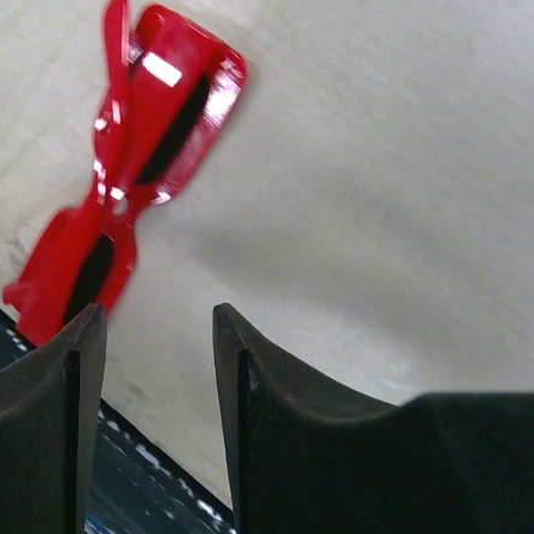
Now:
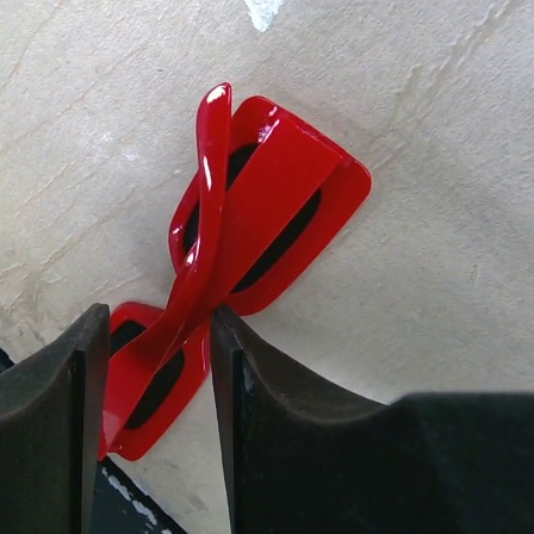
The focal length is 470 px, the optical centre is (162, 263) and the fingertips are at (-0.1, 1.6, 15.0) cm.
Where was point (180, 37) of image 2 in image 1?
out of view
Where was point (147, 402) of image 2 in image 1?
[79, 297]
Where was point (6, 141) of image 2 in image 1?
out of view
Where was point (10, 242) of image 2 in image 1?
out of view
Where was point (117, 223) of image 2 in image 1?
[51, 136]
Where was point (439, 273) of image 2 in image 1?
[310, 146]
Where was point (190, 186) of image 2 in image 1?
[108, 93]
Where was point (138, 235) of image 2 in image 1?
[69, 144]
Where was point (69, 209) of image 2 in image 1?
[10, 128]
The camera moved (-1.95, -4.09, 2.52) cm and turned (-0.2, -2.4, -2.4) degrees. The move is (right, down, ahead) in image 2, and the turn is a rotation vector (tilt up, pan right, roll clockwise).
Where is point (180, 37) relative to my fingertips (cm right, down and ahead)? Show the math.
Same point in image 1: out of view, so can't triangulate
Estimated depth ≈ 14.2 cm
Right of the camera = (x − centre x) × depth ÷ focal length = (180 − 162) × 14.2 ÷ 470 = 0.5 cm
Down from the camera = (y − centre y) × depth ÷ focal length = (37 − 263) × 14.2 ÷ 470 = -6.8 cm
From the fingertips = (right, down, depth) − fingertips = (0.5, -6.8, 14.2) − (-0.1, 1.6, 15.0) = (0.6, -8.4, -0.8) cm
Between the fingers? no
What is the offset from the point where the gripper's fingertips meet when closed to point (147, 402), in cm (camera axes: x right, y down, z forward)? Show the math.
Same point in image 1: (79, 297)
Lens distortion: small
With the camera's turn undone = (79, 297) rotated by (0.2, 2.4, 2.4) degrees = (98, 292)
Disparity in y = 292 − 402 = -110 px
Pixels from centre = 292 − 263 = 29 px
Depth = (focal length × move down − pixels from centre × move ahead) ÷ disparity = (470 × (-4.09) − 29 × 2.52) ÷ (-110) = (-1922.3 − 73.08) ÷ (-110) = -1995.38 ÷ (-110) = 18.1 cm
Right of the camera = (x − centre x) × depth ÷ focal length = (147 − 162) × 18.1 ÷ 470 = -0.6 cm
Down from the camera = (y − centre y) × depth ÷ focal length = (402 − 263) × 18.1 ÷ 470 = 5.4 cm
From the fingertips = (right, down, depth) − fingertips = (-0.6, 5.4, 18.1) − (-0.1, 1.6, 15.0) = (-0.5, 3.8, 3.1) cm
Between the fingers? no
